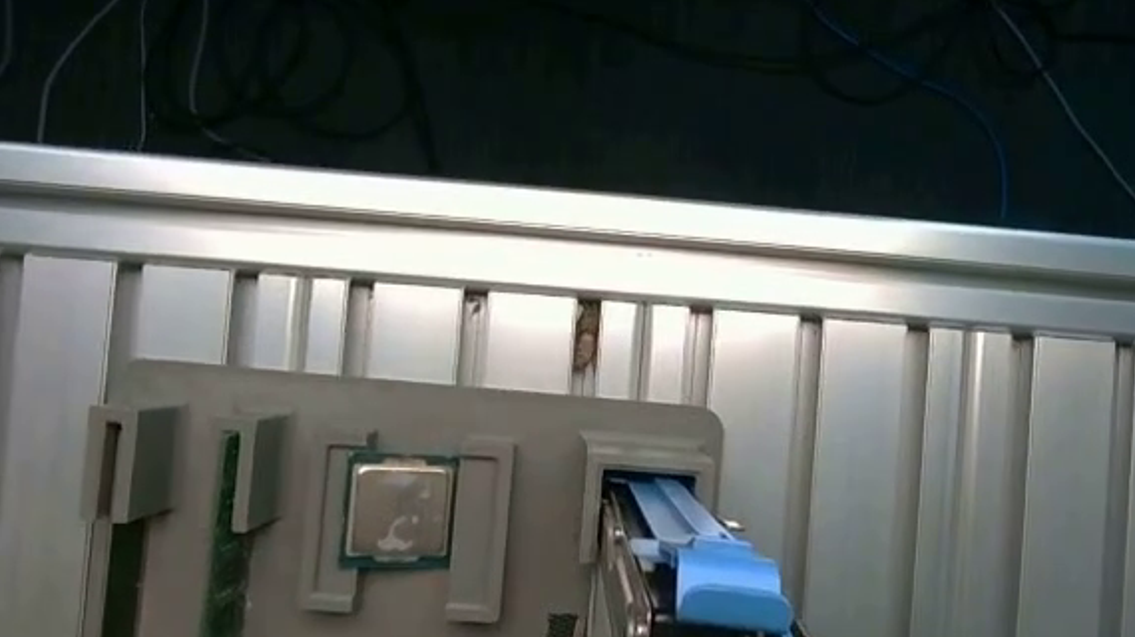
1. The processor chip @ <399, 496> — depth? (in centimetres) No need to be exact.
Approx. 26 cm.
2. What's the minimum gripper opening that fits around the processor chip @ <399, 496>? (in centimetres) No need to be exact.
Approx. 3 cm.
